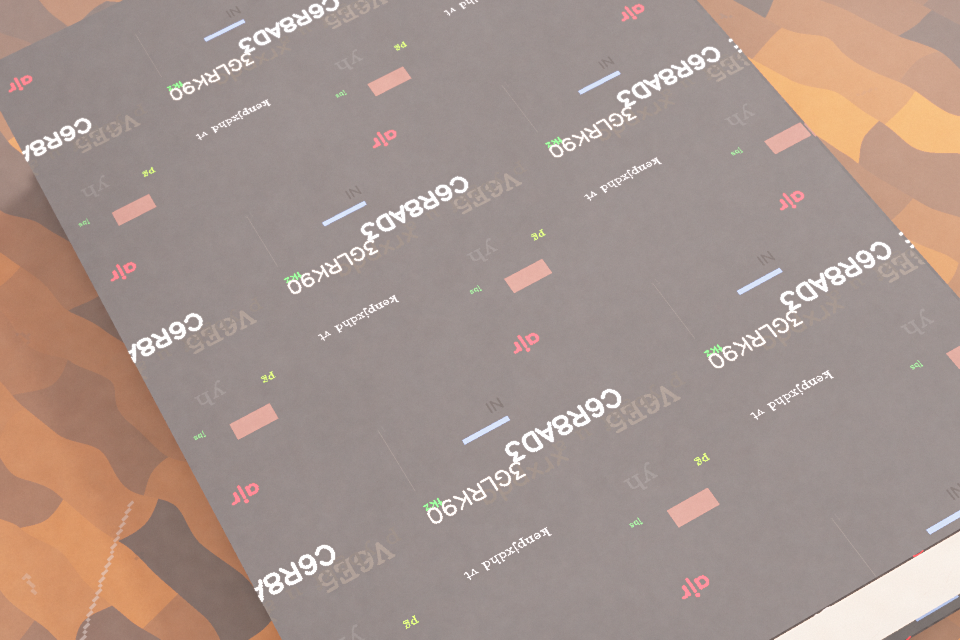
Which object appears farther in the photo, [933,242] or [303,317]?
[933,242]

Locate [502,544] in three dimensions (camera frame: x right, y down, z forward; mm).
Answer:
(4, 35, 295)

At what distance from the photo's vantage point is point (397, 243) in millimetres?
330

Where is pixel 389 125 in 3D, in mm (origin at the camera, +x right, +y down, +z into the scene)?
(-16, -35, 345)

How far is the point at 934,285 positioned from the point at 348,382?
0.098 m

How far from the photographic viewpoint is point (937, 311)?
12.14 inches

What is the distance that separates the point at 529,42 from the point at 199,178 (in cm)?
6.6

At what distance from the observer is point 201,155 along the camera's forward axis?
13.65 inches

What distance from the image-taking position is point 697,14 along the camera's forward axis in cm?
35.0

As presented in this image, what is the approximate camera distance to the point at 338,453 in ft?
1.011

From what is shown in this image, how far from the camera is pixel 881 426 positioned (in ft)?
0.978

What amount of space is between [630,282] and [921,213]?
2.83 inches

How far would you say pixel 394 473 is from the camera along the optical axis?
1.000ft

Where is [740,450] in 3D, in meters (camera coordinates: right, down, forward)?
(0.041, 0.021, 0.299)

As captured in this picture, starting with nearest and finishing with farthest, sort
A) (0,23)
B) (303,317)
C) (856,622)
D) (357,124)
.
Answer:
(856,622), (303,317), (357,124), (0,23)

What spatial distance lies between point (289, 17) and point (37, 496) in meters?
0.102

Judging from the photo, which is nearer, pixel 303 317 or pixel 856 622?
pixel 856 622

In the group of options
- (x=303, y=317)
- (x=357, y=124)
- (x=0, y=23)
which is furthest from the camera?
(x=0, y=23)

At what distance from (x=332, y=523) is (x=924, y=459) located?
0.093 m

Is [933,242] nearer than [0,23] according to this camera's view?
Yes

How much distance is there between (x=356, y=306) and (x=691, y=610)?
0.080 metres

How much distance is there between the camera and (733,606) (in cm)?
28.5

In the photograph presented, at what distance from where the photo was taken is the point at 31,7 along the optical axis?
0.420 meters
